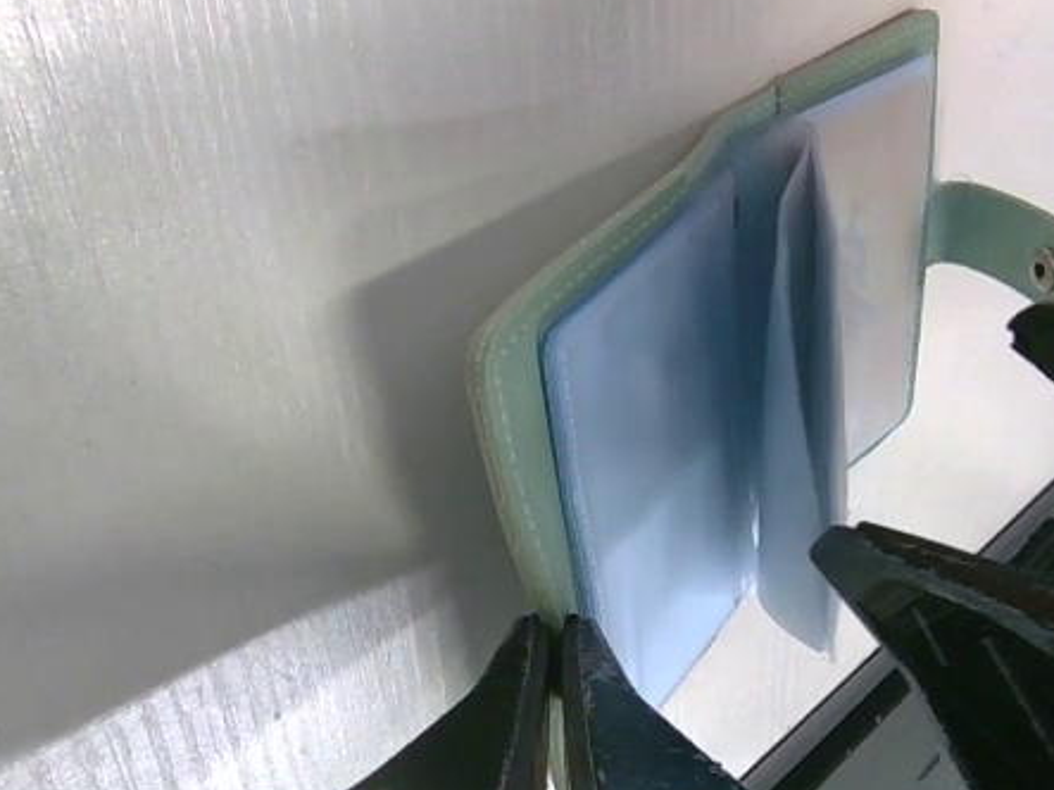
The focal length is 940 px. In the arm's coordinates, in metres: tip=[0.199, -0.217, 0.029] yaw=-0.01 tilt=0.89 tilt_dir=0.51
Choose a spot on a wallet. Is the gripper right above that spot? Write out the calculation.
Wallet: pixel (684, 389)
Going straight down, the gripper lands at: (477, 591)
Offset right in the picture ≈ 0.039 m
Offset up in the picture ≈ 0.029 m
Picture right, in the arm's axes = (cos(yaw), sin(yaw)) = (cos(-0.01), sin(-0.01)) = (1.000, -0.010)
Picture up, in the arm's axes = (-sin(yaw), cos(yaw)) = (0.010, 1.000)
Move = offset right × picture right + offset up × picture up = 0.039 × (1.000, -0.010) + 0.029 × (0.010, 1.000) = (0.039, 0.029) m
Goal = tip + move = (0.199, -0.217) + (0.039, 0.029) = (0.238, -0.188) m
Distance to move = √(0.039² + 0.029²) = 0.049 m
Lined up (within 0.02 m)? 0.049 ≥ 0.02, so no
